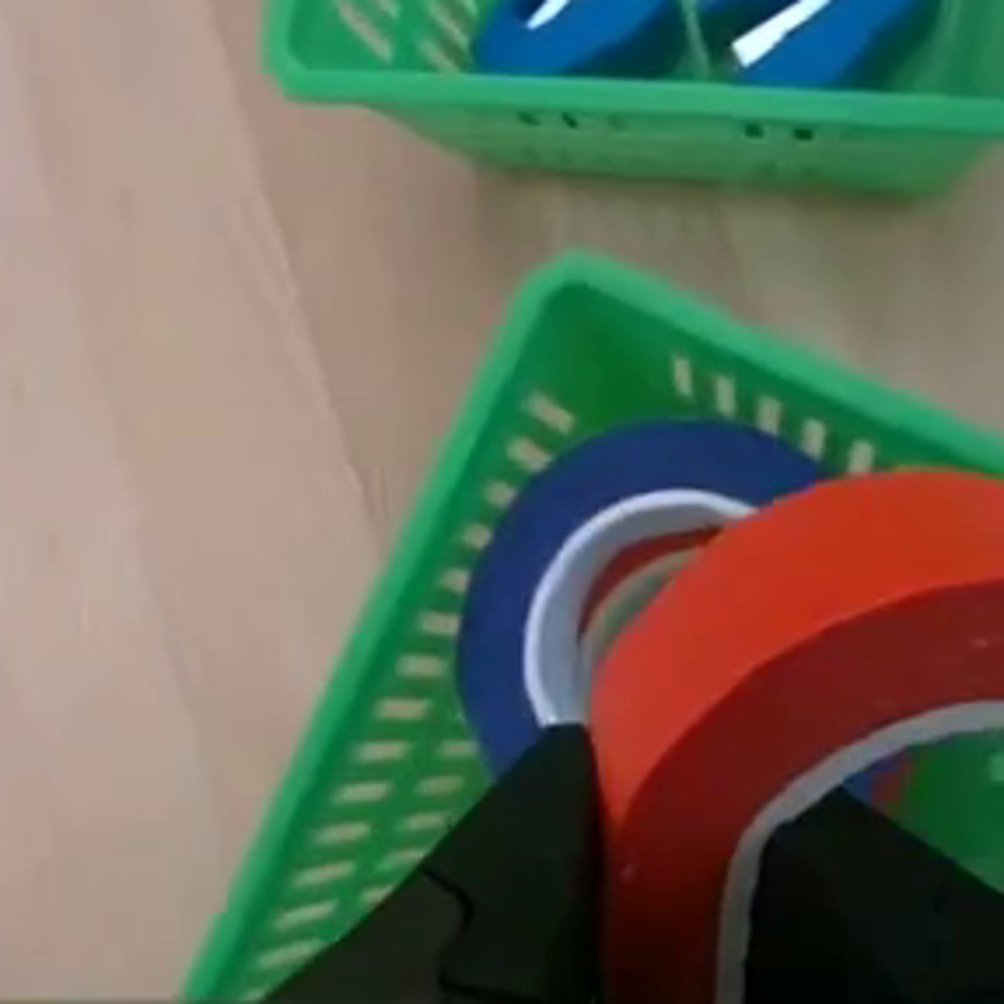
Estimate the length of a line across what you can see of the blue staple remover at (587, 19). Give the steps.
Actual size ~ 3.4 cm
Edges: (488, 19), (683, 19)
Size in the image = 683 - 488 = 195 px
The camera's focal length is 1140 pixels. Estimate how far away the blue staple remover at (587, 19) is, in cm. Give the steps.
Depth = focal length * actual size / size in the image = 1140 * 3.4 / 195 = 19.9 cm
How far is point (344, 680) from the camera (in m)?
0.151
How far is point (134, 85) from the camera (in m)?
0.233
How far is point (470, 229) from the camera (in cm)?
21.5
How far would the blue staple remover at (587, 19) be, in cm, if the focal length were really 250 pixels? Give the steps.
Depth = focal length * actual size / size in the image = 250 * 3.4 / 195 = 4.4 cm
